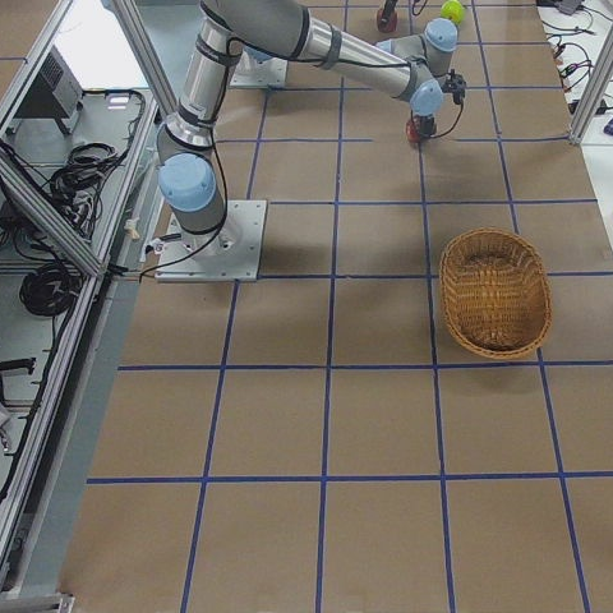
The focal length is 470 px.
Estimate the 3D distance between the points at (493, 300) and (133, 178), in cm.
193.1
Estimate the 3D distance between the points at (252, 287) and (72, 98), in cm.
187.2
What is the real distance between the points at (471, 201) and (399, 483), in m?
0.76
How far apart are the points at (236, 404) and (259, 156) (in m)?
0.75
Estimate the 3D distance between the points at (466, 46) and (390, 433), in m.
1.36
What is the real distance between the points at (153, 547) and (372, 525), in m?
0.41
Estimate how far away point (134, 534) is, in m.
0.90
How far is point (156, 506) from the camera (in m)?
0.92
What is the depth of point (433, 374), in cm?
105.3
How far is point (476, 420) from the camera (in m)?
1.00
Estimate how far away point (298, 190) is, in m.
1.32
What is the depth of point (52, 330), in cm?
184.5
